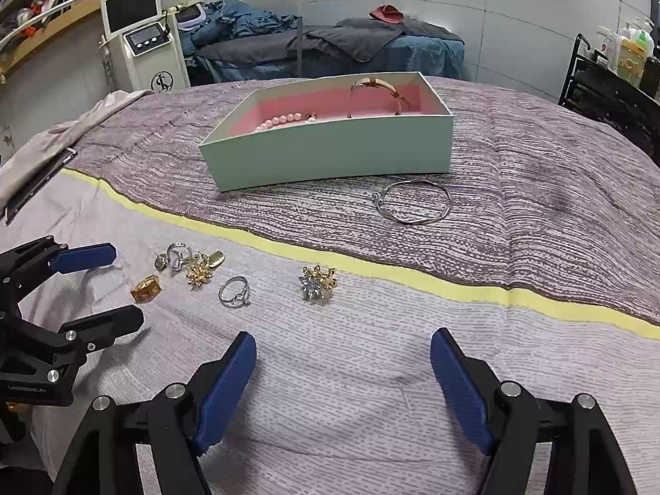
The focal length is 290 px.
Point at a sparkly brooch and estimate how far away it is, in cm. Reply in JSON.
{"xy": [317, 282], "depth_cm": 14.8}
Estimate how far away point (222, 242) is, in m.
0.186
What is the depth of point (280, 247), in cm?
17.6
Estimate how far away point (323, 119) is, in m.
0.307
